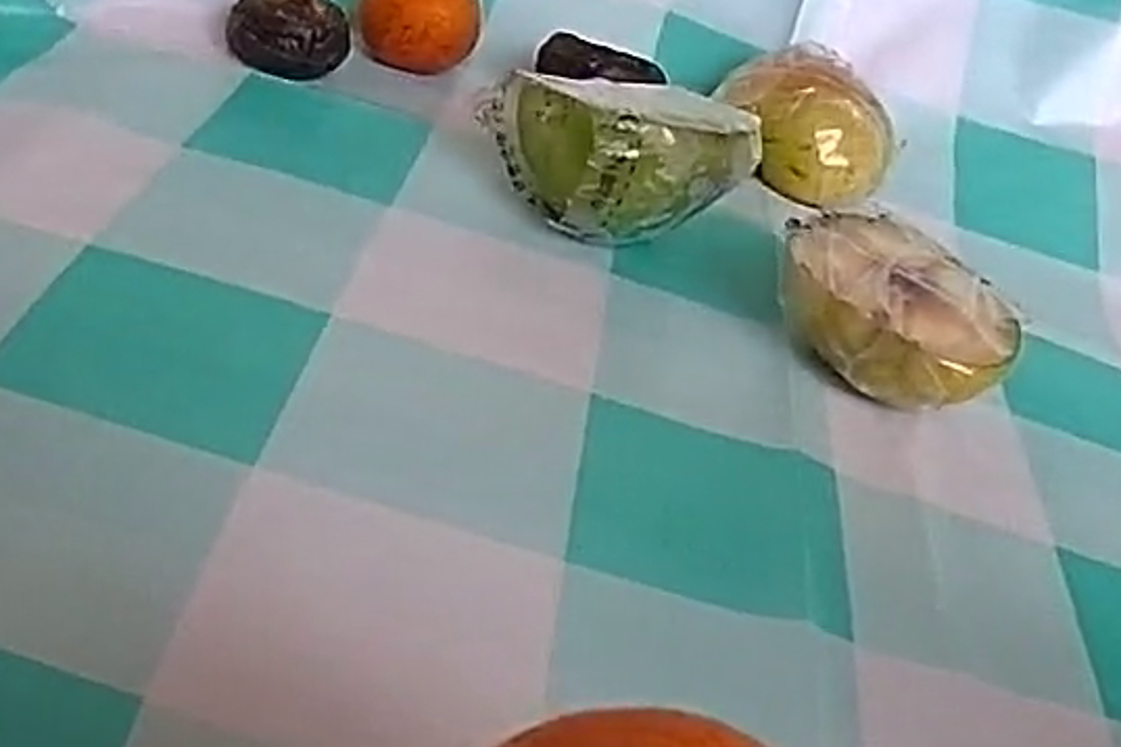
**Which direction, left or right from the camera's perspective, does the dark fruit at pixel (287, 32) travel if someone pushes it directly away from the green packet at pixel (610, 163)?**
Left.

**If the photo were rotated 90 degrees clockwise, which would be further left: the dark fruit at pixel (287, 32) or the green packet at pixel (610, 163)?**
The green packet.

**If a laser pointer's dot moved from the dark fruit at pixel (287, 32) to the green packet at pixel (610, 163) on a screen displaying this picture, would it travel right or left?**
Right.

